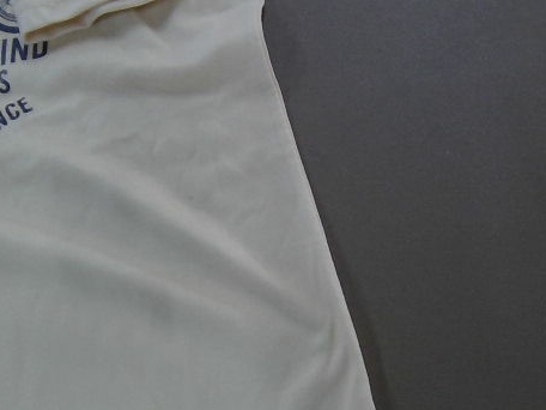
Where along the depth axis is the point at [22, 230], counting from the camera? Approximately 27.4 cm.
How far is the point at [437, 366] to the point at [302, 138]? Around 11.8 cm, point to point.
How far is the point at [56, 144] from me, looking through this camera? About 28.2 cm.
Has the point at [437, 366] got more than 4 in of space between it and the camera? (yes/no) yes
